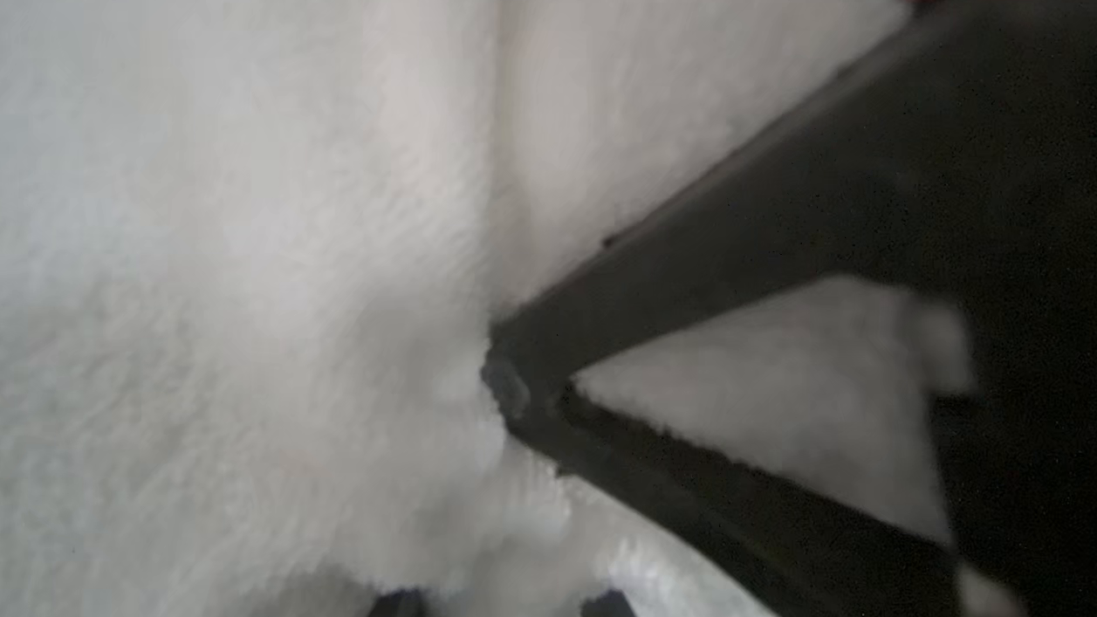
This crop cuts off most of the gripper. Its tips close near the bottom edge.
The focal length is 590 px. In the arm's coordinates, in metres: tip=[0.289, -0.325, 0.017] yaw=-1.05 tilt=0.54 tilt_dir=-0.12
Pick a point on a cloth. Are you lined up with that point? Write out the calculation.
Cloth: at (180, 69)
Where the gripper would land: (475, 581)
Offset right in the picture: about -0.043 m
Offset up in the picture: about 0.076 m
Picture right, in the arm's axes = (cos(yaw), sin(yaw)) = (cos(-1.05), sin(-1.05)) = (0.498, -0.867)
Picture up, in the arm's axes = (-sin(yaw), cos(yaw)) = (0.867, 0.498)
Move = offset right * picture right + offset up * picture up = -0.043 * (0.498, -0.867) + 0.076 * (0.867, 0.498) = (0.044, 0.075) m
Target = tip + move = (0.289, -0.325) + (0.044, 0.075) = (0.333, -0.250) m
Distance to move = sqrt(0.044^2 + 0.075^2) = 0.087 m
Lined up (within 0.02 m)? 0.087 >= 0.02, so no
